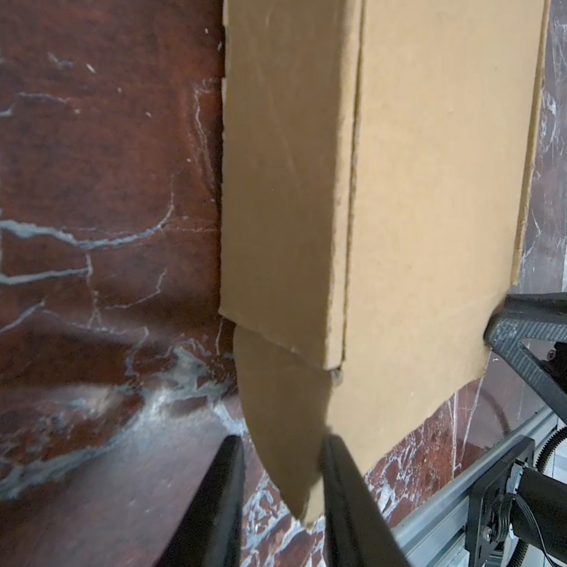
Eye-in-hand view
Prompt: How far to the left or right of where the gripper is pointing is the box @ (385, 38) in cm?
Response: right: 2.7

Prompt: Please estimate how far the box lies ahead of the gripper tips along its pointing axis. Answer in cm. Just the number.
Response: 4.0

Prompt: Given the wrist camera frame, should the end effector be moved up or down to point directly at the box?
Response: up

